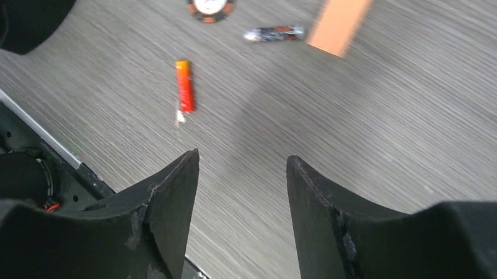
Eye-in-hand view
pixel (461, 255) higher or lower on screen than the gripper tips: lower
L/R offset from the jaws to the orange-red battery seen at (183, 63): 4.9cm left
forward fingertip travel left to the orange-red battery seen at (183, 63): 9.9cm
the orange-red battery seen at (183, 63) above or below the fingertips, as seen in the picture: above
